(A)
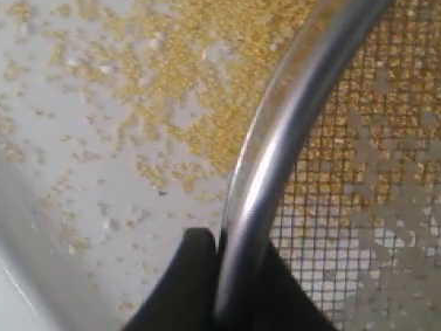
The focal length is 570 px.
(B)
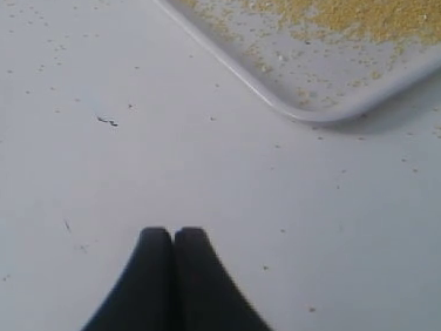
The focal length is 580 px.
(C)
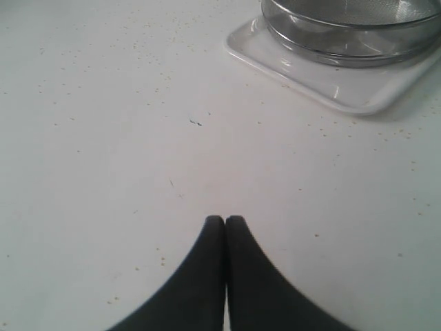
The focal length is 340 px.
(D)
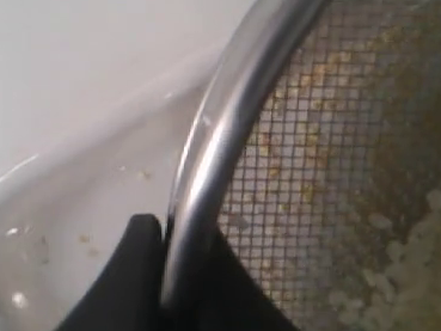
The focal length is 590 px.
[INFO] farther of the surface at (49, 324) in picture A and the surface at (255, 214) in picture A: The surface at (49, 324) in picture A
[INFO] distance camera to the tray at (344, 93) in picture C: 31.5 cm
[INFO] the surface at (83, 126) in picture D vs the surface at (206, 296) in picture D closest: The surface at (206, 296) in picture D
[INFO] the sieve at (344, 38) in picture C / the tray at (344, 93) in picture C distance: 5.0 cm
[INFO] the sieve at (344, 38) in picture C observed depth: 31.2 cm
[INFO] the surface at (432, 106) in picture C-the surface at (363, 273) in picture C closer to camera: The surface at (363, 273) in picture C
